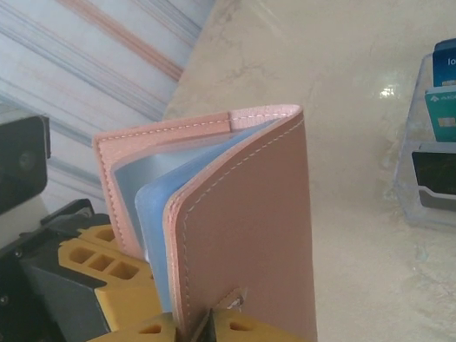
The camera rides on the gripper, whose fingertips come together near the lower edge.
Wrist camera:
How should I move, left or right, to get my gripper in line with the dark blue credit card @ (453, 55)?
Right, judging by the image.

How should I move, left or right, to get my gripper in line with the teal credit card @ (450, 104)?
Right, judging by the image.

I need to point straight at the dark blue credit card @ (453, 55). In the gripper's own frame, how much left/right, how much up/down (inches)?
You'd move 7.0 in right and 2.3 in up.

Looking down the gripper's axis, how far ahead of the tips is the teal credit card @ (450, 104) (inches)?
Close to 6.9 in.

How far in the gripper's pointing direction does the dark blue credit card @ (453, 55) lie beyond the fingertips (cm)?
19.1 cm along the approach axis.

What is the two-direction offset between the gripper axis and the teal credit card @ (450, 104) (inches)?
The gripper should go 6.9 in right and 1.1 in up.

